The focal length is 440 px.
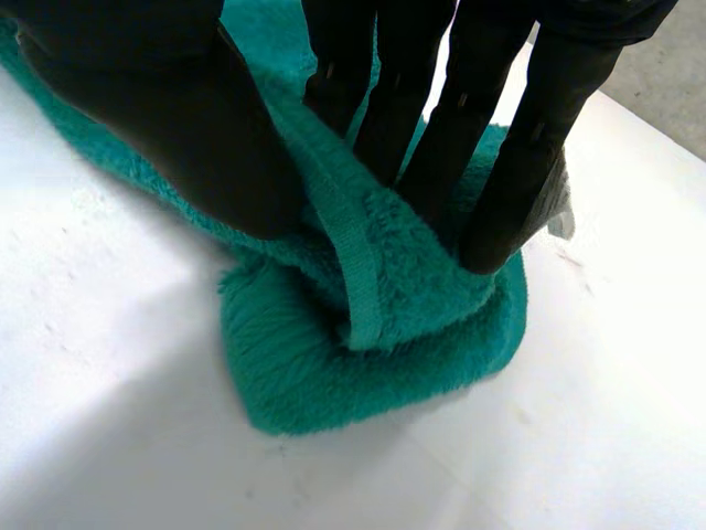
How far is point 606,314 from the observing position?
0.23 meters

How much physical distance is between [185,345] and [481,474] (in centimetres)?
10.6

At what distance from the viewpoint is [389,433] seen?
0.14m

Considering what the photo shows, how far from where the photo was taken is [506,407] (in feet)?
0.54

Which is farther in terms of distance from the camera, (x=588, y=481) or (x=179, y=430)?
(x=588, y=481)

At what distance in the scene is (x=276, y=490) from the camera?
0.12m

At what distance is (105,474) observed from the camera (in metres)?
0.11

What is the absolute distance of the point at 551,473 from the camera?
6.06 inches

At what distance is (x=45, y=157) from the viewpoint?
6.09 inches

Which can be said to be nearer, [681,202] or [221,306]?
[221,306]

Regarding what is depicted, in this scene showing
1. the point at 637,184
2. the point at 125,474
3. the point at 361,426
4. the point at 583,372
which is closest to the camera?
the point at 125,474

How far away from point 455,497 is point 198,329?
3.83 inches

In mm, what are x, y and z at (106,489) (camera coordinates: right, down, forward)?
(-60, 57, 107)

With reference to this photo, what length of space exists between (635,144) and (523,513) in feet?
1.42

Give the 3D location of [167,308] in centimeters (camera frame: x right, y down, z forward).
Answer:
(-5.9, 1.5, 14.0)

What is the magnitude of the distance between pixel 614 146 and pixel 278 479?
0.43 m

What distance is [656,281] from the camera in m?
0.27

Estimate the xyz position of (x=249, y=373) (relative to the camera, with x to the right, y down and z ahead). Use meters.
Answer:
(-0.031, 0.035, 0.134)

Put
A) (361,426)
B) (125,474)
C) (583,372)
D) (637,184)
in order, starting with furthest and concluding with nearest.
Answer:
1. (637,184)
2. (583,372)
3. (361,426)
4. (125,474)

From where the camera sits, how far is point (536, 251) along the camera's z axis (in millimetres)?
238

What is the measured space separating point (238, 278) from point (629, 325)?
20.2 centimetres

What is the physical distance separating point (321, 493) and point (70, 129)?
156 millimetres
